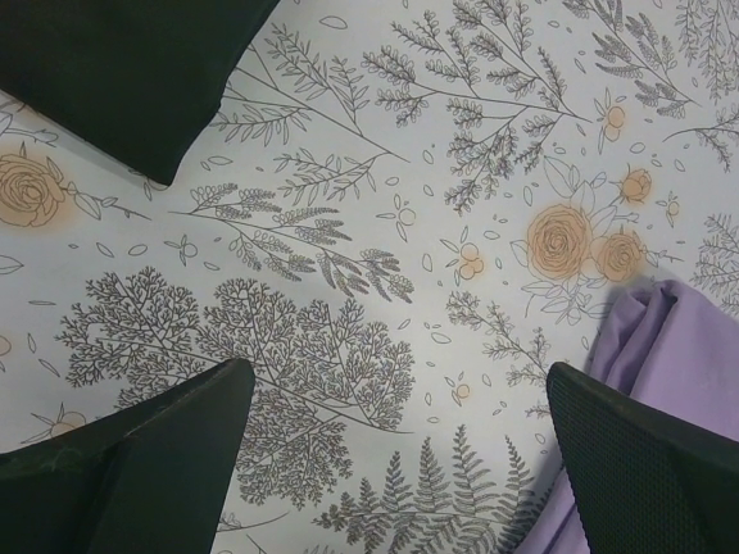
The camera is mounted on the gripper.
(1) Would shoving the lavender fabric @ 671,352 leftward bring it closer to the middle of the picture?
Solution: yes
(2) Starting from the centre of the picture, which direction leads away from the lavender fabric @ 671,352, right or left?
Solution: left
